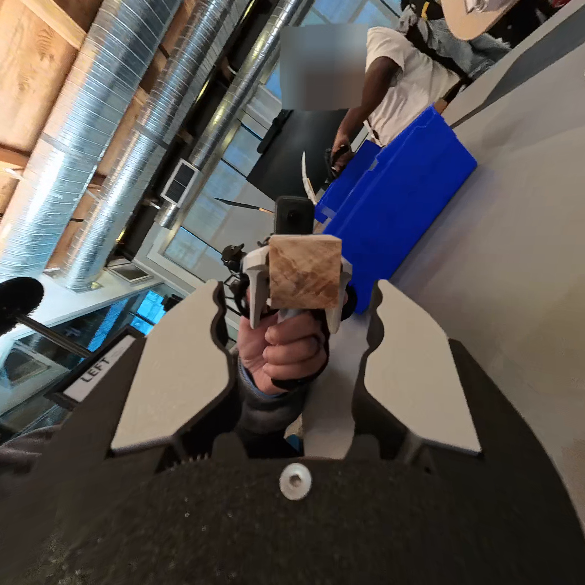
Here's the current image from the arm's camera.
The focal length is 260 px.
**Question:** Say whether the spot at (429, 112) sits closer to the lens than the similar card near (306, 273) does.
**Answer:** No.

**Question:** Need depth of the spot at (501, 169) from the camera. Round it.
**Answer:** Around 12 inches.

**Question:** Depth-wise, which is further back, the spot at (448, 288) or the spot at (522, 296)?
**Answer:** The spot at (448, 288).

**Question:** Could you estimate how far the spot at (521, 48) is from the camera? Round it.
**Answer:** Around 20 inches.

**Question:** What depth does the camera see the spot at (334, 424) at? Round it.
**Answer:** Around 11 inches.

**Question:** depth of the spot at (106, 332)
Round it.
**Answer:** Around 185 inches.

**Question:** Find the distance between the spot at (522, 296) and the similar card near (306, 273). Round it.
**Answer:** Around 6 inches.

